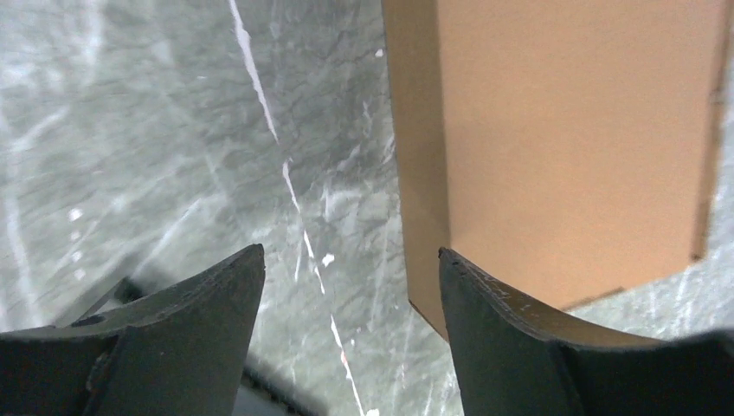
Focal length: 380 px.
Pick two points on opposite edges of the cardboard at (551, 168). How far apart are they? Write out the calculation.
Physical size ≈ 20.0 cm
Opposite edges: (398, 168), (714, 168)
Size in the image = 714 - 398 = 316 px
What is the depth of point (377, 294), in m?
0.242
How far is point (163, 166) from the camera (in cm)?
18.4
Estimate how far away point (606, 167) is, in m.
0.201
